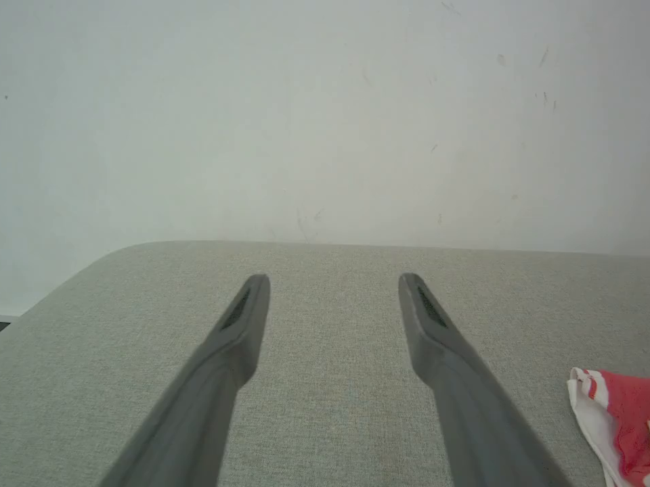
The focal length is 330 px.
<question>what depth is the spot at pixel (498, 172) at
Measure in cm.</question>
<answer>55.5 cm</answer>
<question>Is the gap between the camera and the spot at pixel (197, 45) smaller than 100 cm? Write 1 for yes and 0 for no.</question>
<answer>1</answer>
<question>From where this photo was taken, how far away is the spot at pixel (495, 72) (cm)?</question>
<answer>48.0 cm</answer>
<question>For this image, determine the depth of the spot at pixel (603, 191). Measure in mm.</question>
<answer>546 mm</answer>
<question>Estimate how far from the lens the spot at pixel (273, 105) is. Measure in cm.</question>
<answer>55.4 cm</answer>
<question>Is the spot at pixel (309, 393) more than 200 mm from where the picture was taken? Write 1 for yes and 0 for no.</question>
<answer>1</answer>
